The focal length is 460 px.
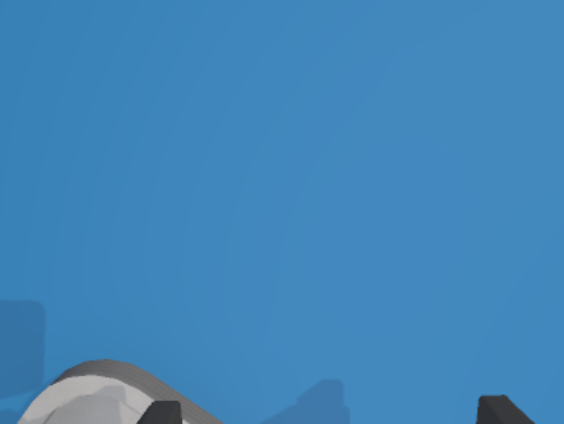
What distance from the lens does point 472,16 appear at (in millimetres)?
161

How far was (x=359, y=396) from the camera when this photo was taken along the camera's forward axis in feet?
0.587

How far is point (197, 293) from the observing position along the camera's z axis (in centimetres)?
17.6

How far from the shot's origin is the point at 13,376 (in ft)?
0.598

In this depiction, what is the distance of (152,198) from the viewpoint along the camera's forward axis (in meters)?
0.172

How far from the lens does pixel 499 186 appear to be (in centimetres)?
16.7

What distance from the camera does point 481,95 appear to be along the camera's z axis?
0.164 metres

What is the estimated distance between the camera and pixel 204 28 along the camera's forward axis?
6.48 inches

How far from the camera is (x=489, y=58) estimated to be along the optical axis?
16.3 cm
